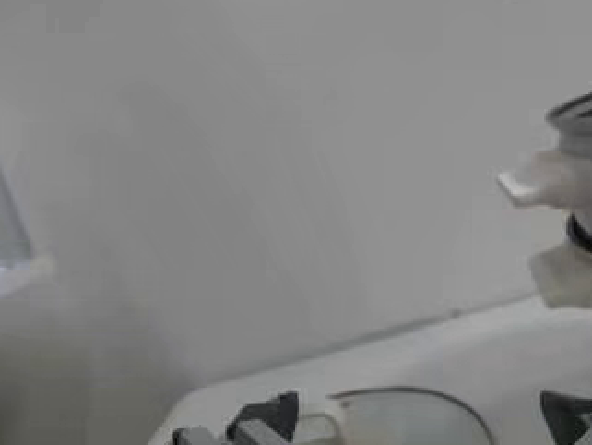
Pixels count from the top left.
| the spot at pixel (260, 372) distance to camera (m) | 0.735 |
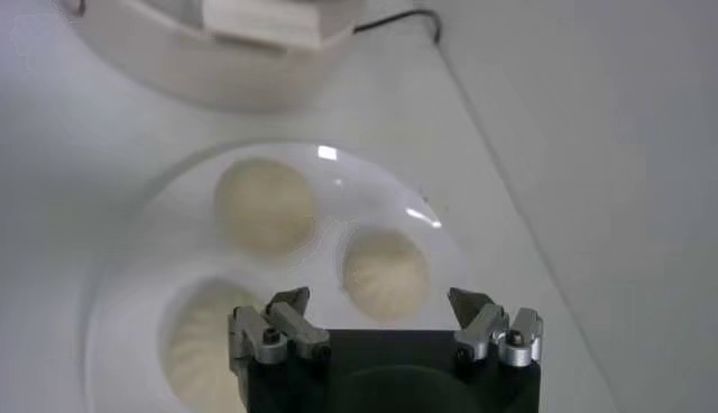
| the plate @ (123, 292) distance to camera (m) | 0.248 |
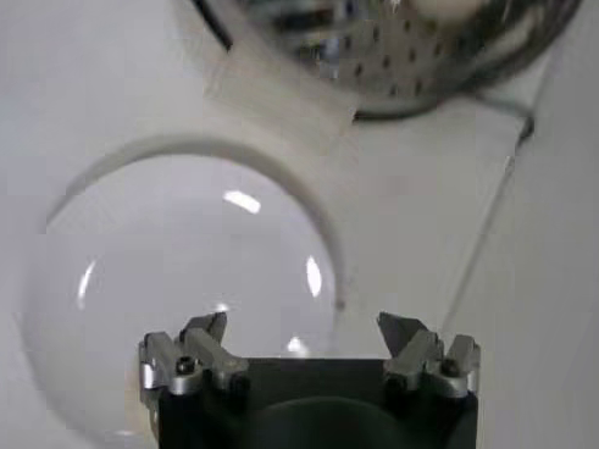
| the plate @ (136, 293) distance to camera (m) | 0.379 |
